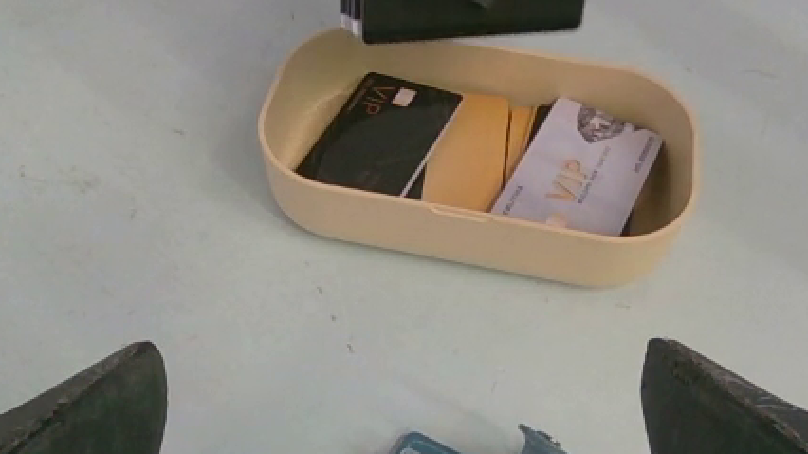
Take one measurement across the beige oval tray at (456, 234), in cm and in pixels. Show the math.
Physical size ≈ 19.1 cm
Edges: (260, 116), (695, 193)
Size in the image = √((695 - 260)² + (193 - 116)²) = 442 px
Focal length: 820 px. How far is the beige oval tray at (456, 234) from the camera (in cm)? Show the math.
Distance = focal length × physical size / size in the image = 820 × 19.1 / 442 = 35.4 cm
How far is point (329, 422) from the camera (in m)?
0.322
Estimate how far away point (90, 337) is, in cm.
33.9
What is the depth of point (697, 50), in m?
0.448
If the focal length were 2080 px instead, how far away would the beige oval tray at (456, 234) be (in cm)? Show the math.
Distance = focal length × physical size / size in the image = 2080 × 19.1 / 442 = 89.9 cm
